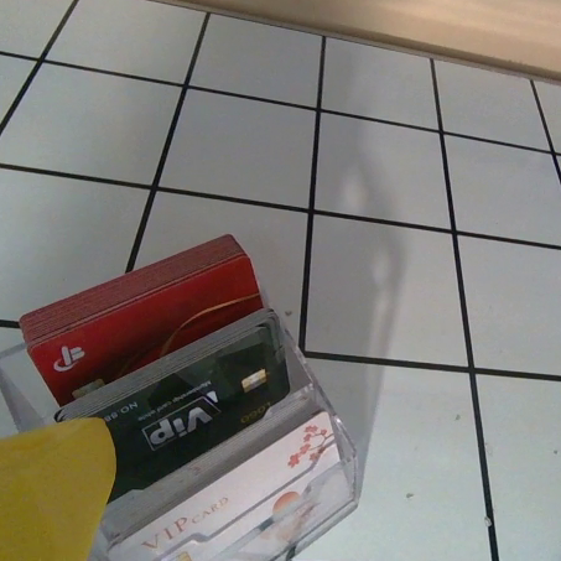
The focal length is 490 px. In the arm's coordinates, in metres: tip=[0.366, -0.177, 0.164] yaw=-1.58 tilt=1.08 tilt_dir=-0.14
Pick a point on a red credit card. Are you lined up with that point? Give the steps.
Red credit card: at (108, 331)
Where the gripper would land if lowered straight down: (274, 527)
Gap right in the image: about -0.072 m
Gap up in the image: about 0.056 m
Image right, in the arm's axes = (cos(yaw), sin(yaw)) = (cos(-1.58), sin(-1.58)) = (-0.009, -1.000)
Image up, in the arm's axes = (-sin(yaw), cos(yaw)) = (1.000, -0.009)
Move = gap right * image right + gap up * image up = -0.072 * (-0.009, -1.000) + 0.056 * (1.000, -0.009) = (0.057, 0.071) m
Target = tip + move = (0.366, -0.177) + (0.057, 0.071) = (0.423, -0.106) m
Distance to move = sqrt(0.057^2 + 0.071^2) = 0.091 m
Lined up (within 0.02 m)? 0.091 >= 0.02, so no
